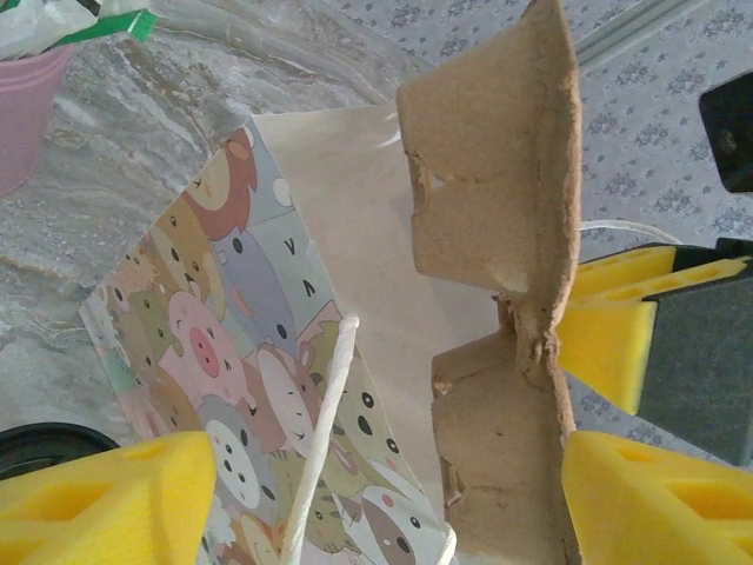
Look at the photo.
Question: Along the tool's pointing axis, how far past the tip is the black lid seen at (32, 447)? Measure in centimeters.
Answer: The black lid seen at (32, 447) is 8.3cm ahead.

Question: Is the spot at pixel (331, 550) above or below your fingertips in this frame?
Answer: The spot at pixel (331, 550) appears below the fingertips in the frame.

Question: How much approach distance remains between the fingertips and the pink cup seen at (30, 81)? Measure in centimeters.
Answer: It's 17.4cm.

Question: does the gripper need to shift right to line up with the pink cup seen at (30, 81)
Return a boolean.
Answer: false

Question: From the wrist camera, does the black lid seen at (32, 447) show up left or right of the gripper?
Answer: The black lid seen at (32, 447)? left.

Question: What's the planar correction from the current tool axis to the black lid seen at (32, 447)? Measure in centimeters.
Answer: Go 16.0cm to the left and 8.4cm down.

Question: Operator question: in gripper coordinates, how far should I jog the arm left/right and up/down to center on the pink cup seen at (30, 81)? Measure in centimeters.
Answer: The gripper should go 17.7cm to the left and 6.4cm up.

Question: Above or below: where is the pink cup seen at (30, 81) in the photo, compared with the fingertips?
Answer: The pink cup seen at (30, 81) appears above the fingertips in the photo.

